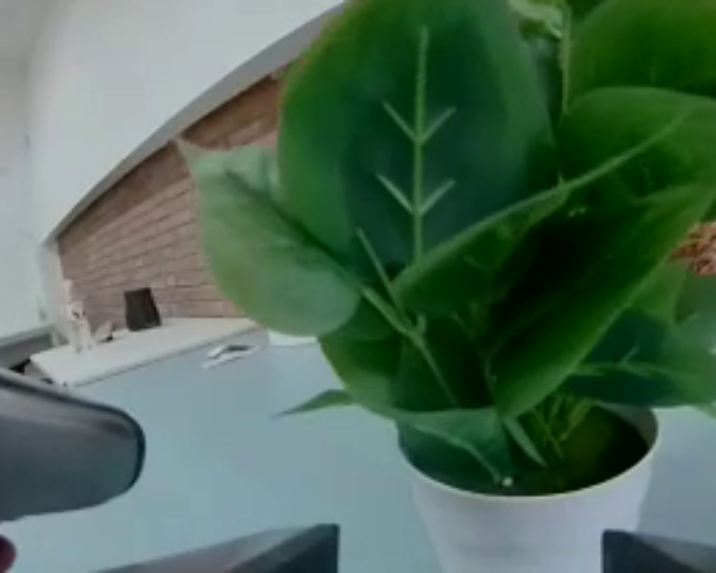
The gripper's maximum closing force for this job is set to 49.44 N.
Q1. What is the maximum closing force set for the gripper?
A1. The maximum closing force is set to 49.44 N.

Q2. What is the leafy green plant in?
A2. The leafy green plant is in a white pot.

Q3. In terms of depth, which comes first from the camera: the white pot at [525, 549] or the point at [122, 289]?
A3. white pot at [525, 549]

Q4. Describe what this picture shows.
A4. A leafy green plant in a white pot stands on a pale blue-grey surface close to the gripper's jaws, with a brick wall section and a white ledge holding a dark object in the background.

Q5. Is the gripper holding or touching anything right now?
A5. The gripper doesn't appear to be holding anything; its jaws are open in front of the potted plant.

